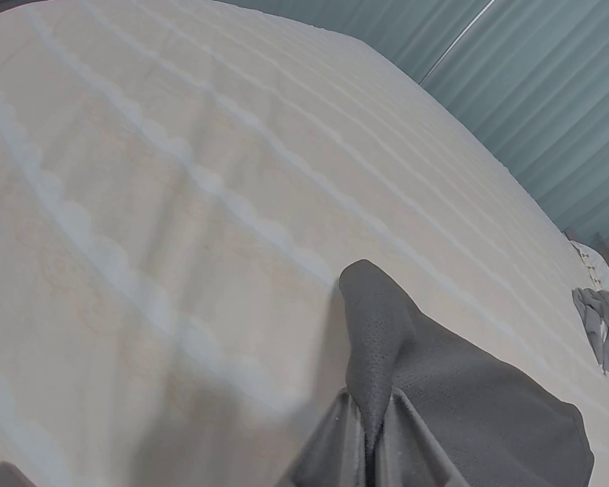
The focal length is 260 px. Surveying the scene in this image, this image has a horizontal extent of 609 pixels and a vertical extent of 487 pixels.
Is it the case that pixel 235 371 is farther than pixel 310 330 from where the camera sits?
No

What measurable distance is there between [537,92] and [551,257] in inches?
42.59

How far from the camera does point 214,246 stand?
0.142 metres

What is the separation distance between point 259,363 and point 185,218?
0.277 ft

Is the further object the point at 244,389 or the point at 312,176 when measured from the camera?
the point at 312,176

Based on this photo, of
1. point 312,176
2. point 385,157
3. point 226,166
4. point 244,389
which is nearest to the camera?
point 244,389

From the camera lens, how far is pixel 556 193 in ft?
3.593

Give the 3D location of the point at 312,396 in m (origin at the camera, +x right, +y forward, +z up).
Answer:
(0.001, 0.115, -0.072)

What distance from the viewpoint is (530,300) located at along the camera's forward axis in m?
0.281

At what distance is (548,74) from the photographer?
831 mm

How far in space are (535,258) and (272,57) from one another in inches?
23.58

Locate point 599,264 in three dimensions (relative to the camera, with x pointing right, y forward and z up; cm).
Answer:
(136.7, 74.9, -8.5)

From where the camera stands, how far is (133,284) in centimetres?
11.1

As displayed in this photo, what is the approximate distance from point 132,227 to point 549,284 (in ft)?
1.977

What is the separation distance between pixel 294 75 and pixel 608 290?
1369 millimetres

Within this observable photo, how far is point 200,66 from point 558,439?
0.498 meters

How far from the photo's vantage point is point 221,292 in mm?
129

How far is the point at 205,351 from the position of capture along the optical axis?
110 mm

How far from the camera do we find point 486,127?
3.803 ft

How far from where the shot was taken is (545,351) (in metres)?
0.223

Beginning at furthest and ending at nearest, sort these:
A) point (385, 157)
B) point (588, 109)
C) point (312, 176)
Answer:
point (588, 109) > point (385, 157) > point (312, 176)

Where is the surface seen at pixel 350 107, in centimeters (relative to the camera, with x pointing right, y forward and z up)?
(5.9, 35.5, 19.7)
